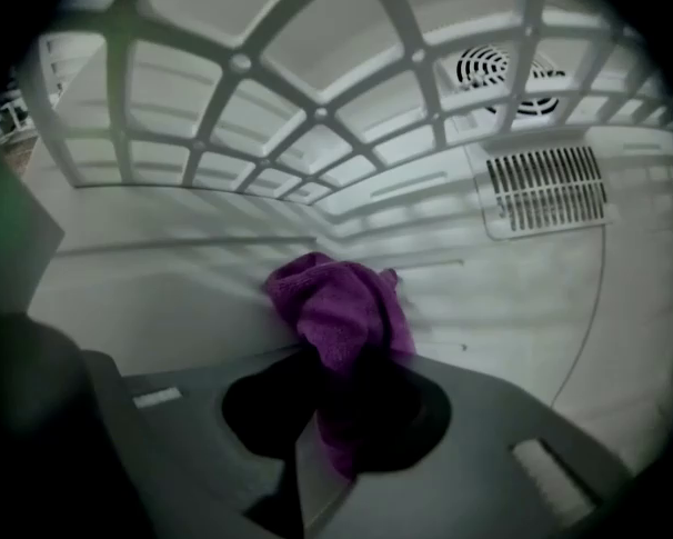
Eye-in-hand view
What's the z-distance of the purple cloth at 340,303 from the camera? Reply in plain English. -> 92 mm.
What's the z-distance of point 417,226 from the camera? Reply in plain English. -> 108 mm.
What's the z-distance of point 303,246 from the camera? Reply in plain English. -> 125 mm.
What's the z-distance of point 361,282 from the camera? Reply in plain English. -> 96 mm.
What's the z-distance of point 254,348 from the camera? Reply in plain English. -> 89 mm.
